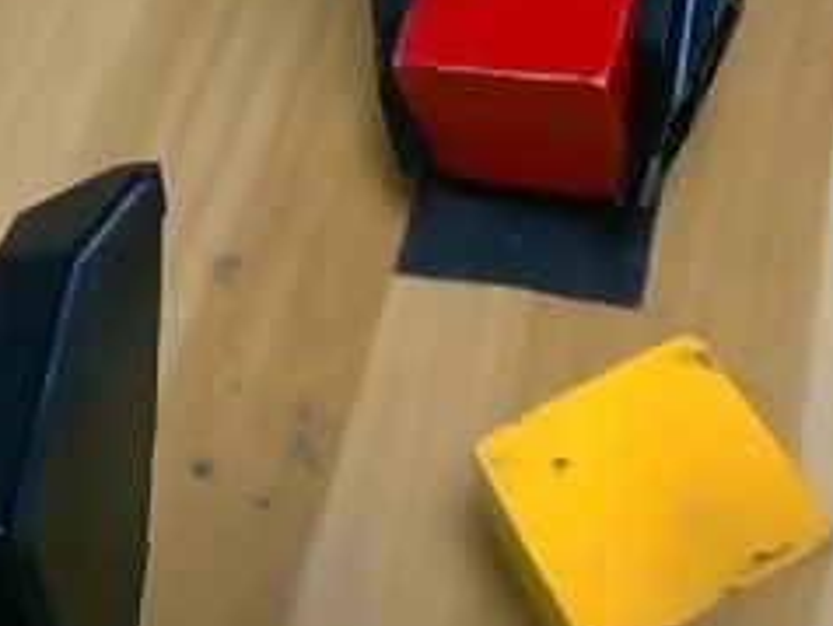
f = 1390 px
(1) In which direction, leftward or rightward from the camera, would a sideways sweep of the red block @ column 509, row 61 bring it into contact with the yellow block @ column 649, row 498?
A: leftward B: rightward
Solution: B: rightward
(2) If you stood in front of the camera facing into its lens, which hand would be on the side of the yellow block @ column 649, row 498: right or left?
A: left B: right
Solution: A: left
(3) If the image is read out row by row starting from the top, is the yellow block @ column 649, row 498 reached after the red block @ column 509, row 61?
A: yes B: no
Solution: A: yes
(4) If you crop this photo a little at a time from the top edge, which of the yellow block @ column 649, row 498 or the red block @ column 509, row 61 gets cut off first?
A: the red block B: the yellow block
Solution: A: the red block
